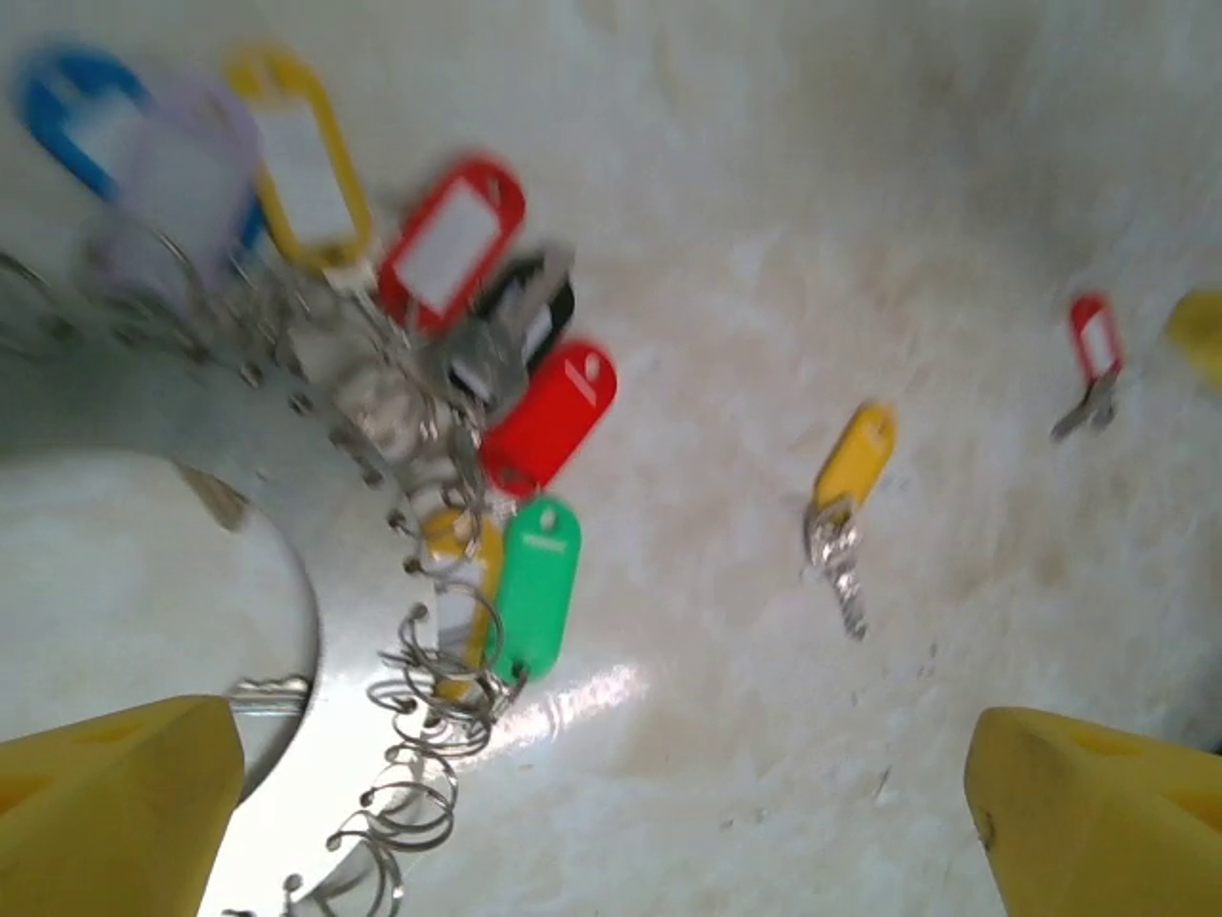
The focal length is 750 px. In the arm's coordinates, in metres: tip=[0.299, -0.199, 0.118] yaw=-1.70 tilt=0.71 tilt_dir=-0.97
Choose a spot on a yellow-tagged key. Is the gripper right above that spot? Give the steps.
Yellow-tagged key: at (447, 530)
Spot straight below the gripper: (372, 606)
Gap right in the picture ≈ 0.019 m
Gap up in the picture ≈ 0.018 m
Picture right, in the arm's axes = (cos(yaw), sin(yaw)) = (cos(-1.70), sin(-1.70)) = (-0.129, -0.992)
Picture up, in the arm's axes = (-sin(yaw), cos(yaw)) = (0.992, -0.129)
Move = gap right × picture right + gap up × picture up = 0.019 × (-0.129, -0.992) + 0.018 × (0.992, -0.129) = (0.015, -0.021) m
Goal = tip + move = (0.299, -0.199) + (0.015, -0.021) = (0.314, -0.220) m
Length of the move = √(0.015² + (-0.021)²) = 0.026 m
Lined up (within 0.02 m)? 0.026 ≥ 0.02, so no
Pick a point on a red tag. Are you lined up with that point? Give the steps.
Red tag: at (524, 453)
Spot straight below the gripper: (372, 606)
Gap right in the picture ≈ 0.038 m
Gap up in the picture ≈ 0.037 m
Picture right, in the arm's axes = (cos(yaw), sin(yaw)) = (cos(-1.70), sin(-1.70)) = (-0.129, -0.992)
Picture up, in the arm's axes = (-sin(yaw), cos(yaw)) = (0.992, -0.129)
Move = gap right × picture right + gap up × picture up = 0.038 × (-0.129, -0.992) + 0.037 × (0.992, -0.129) = (0.032, -0.042) m
Goal = tip + move = (0.299, -0.199) + (0.032, -0.042) = (0.331, -0.241) m
Length of the move = √(0.032² + (-0.042)²) = 0.053 m
Lined up (within 0.02 m)? 0.053 ≥ 0.02, so no
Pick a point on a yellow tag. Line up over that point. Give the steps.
Yellow tag: at (316, 209)
Spot straight below the gripper: (372, 606)
Gap right in the picture ≈ -0.014 m
Gap up in the picture ≈ 0.092 m
Picture right, in the arm's axes = (cos(yaw), sin(yaw)) = (cos(-1.70), sin(-1.70)) = (-0.129, -0.992)
Picture up, in the arm's axes = (-sin(yaw), cos(yaw)) = (0.992, -0.129)
Move = gap right × picture right + gap up × picture up = -0.014 × (-0.129, -0.992) + 0.092 × (0.992, -0.129) = (0.093, 0.002) m
Goal = tip + move = (0.299, -0.199) + (0.093, 0.002) = (0.392, -0.197) m
Length of the move = √(0.093² + 0.002²) = 0.093 m
Lined up before the move (within 0.02 m)? 0.093 ≥ 0.02, so no
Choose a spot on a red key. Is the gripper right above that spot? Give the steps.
Red key: at (1096, 339)
Spot straight below the gripper: (372, 606)
Gap right in the picture ≈ 0.328 m
Gap up in the picture ≈ 0.093 m
Picture right, in the arm's axes = (cos(yaw), sin(yaw)) = (cos(-1.70), sin(-1.70)) = (-0.129, -0.992)
Picture up, in the arm's axes = (-sin(yaw), cos(yaw)) = (0.992, -0.129)
Move = gap right × picture right + gap up × picture up = 0.328 × (-0.129, -0.992) + 0.093 × (0.992, -0.129) = (0.050, -0.337) m
Goal = tip + move = (0.299, -0.199) + (0.050, -0.337) = (0.349, -0.536) m
Length of the move = √(0.050² + (-0.337)²) = 0.341 m
Lined up (within 0.02 m)? 0.341 ≥ 0.02, so no
